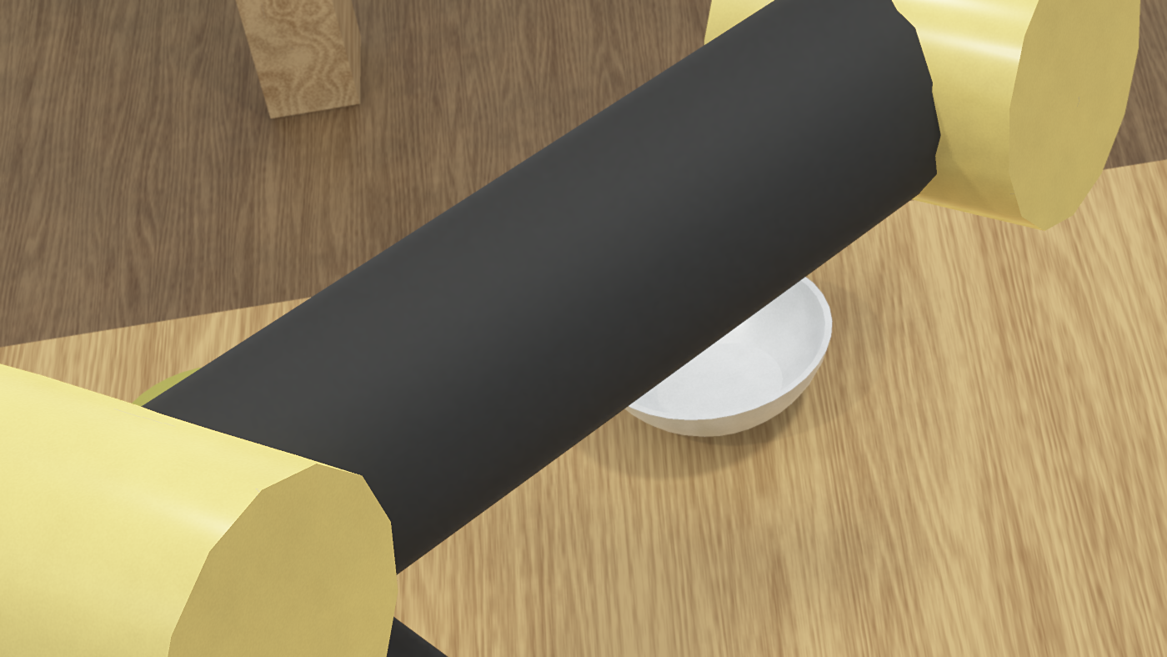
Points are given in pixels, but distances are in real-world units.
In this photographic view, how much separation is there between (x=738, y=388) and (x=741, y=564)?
0.105 m

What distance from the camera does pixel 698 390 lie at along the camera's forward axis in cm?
142.2

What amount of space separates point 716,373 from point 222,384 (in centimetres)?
62.5

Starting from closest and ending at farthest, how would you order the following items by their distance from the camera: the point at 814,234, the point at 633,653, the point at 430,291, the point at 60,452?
1. the point at 60,452
2. the point at 430,291
3. the point at 814,234
4. the point at 633,653

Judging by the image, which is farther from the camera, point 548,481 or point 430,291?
point 548,481

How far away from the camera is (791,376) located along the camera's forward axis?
141.4cm

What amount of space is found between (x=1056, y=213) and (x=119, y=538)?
1.193ft

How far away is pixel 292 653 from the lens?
0.790 meters

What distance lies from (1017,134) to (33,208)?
180.0 cm

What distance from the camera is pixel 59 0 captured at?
9.476ft

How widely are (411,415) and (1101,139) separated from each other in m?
0.294

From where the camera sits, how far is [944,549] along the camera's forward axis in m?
1.329

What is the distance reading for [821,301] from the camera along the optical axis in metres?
1.407

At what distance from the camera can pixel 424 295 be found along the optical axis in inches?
33.49

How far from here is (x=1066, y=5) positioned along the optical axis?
967 millimetres

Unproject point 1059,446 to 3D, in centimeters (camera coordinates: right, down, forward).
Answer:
(20.4, 5.0, 136.3)

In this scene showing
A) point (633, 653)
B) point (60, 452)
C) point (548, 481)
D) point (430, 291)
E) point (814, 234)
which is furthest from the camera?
point (548, 481)

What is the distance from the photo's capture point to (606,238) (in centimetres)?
88.0

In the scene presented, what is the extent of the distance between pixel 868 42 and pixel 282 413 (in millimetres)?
239

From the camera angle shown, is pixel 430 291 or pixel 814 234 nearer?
pixel 430 291

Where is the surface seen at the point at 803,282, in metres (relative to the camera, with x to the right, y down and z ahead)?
(0.098, -0.021, 1.418)

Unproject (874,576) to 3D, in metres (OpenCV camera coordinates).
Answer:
(0.121, 0.103, 1.324)

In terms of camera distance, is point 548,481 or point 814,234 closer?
point 814,234
